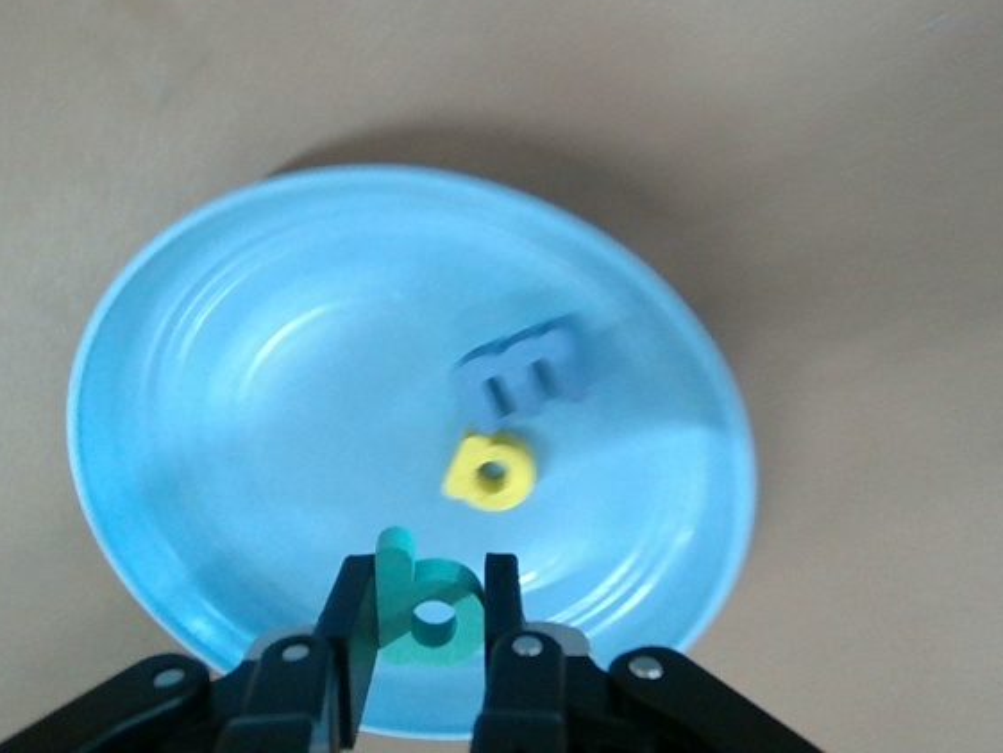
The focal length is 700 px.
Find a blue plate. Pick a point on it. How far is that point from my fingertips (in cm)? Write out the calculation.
Where the fingertips would meet: pixel (430, 593), depth ≈ 16.4 cm
Blue plate: pixel (267, 417), depth ≈ 21.5 cm
Forward = object depth - fingertip depth = 21.5 - 16.4 = 5.1 cm
Right of the fingertips ≈ -5.4 cm
Down from the fingertips ≈ -3.6 cm
Total distance = √(forward² + right² + down²) = √(5.1² + (-5.4)² + (-3.6)²) = 8.3 cm
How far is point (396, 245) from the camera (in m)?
0.186
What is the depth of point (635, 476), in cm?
20.8
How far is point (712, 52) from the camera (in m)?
0.165
